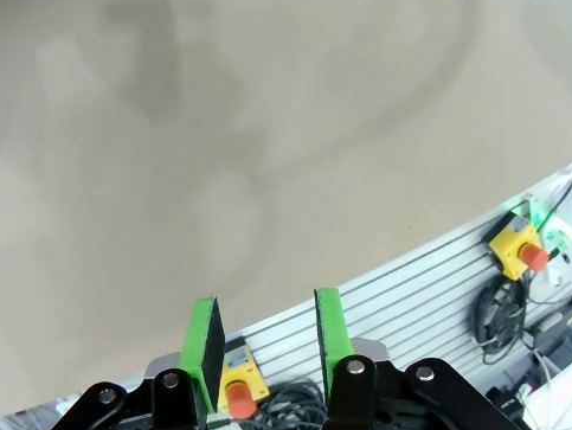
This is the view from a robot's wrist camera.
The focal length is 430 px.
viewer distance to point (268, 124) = 14 in
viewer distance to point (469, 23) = 14 in
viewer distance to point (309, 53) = 13 in
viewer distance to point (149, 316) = 15 in
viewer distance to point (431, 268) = 26 in
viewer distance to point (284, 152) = 14 in
